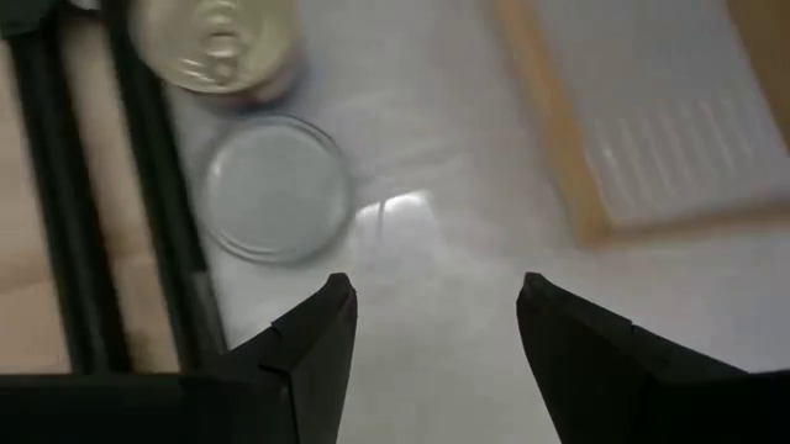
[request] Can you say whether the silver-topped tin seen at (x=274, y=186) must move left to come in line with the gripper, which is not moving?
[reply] no
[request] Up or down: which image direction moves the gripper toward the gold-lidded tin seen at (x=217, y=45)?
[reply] up
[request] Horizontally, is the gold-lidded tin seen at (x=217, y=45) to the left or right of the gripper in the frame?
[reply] left
